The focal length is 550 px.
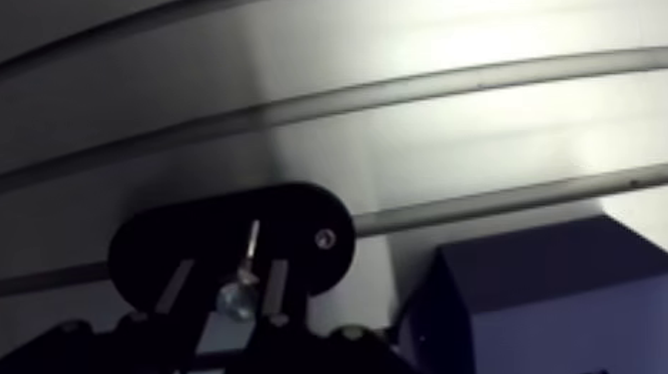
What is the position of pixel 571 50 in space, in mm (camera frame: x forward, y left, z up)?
(197, -93, 55)

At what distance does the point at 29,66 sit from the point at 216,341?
151 millimetres

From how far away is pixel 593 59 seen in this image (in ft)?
0.668

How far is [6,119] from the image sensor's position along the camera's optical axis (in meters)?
0.215

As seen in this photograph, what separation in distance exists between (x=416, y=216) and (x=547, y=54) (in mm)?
84

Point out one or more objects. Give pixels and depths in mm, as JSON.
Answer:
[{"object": "dark blue block", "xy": [547, 334], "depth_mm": 147}]

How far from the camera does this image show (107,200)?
21.9cm

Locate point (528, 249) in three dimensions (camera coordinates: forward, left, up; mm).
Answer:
(189, -71, -22)

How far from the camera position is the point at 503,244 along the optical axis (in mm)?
199

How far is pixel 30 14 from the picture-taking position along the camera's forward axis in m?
0.205

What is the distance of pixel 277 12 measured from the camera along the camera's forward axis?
0.202m

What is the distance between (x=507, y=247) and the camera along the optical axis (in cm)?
19.5

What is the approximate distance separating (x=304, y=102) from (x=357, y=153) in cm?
2.9

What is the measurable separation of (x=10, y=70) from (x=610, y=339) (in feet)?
0.860

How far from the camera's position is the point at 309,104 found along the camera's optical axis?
213 mm
